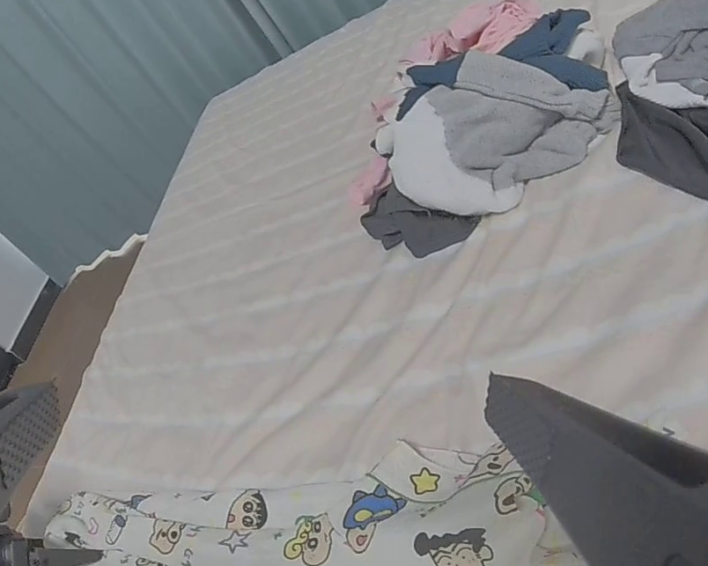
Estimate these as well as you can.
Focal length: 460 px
**is the point at <6, 47> closer than 100 inches to the camera**
yes

**Seen from the camera, which is farther off, the point at <4, 424> or the point at <41, 250>?**
the point at <41, 250>

**the point at <436, 199> or the point at <584, 271> nearer to camera**
the point at <584, 271>

**Compared with the point at <529, 42>, is the point at <132, 147> closer to the camera?**
no

